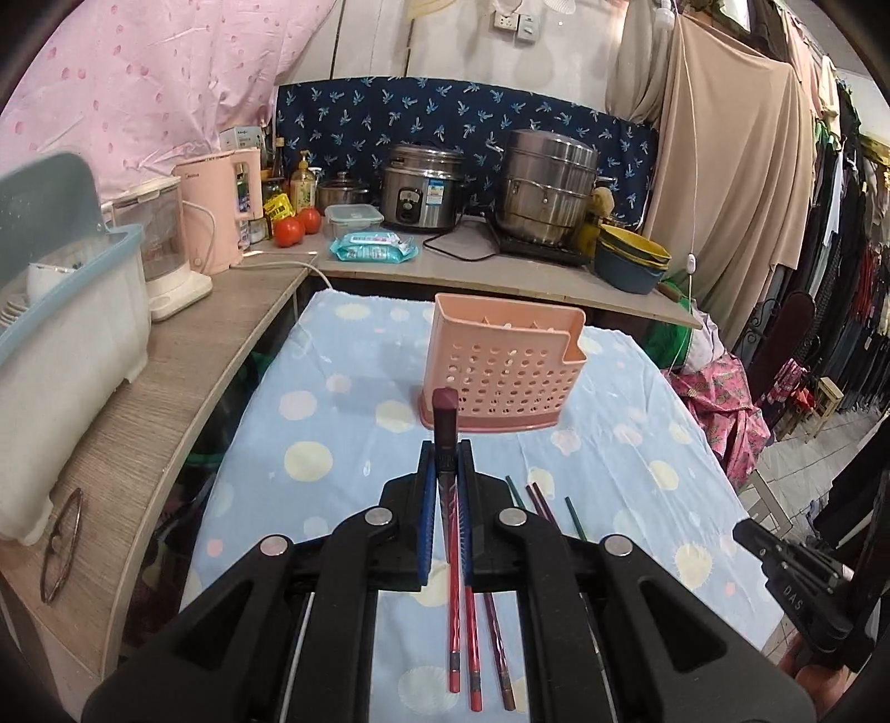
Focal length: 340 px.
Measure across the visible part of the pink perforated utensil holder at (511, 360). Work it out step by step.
Physical span: about 15.8 cm
Edge pixels: (497, 431), (510, 300)
Span in pixels = sqrt((510 - 497)^2 + (431 - 300)^2) = 132 px
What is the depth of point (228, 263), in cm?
58.0
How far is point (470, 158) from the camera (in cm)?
106.9
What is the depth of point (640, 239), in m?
0.912
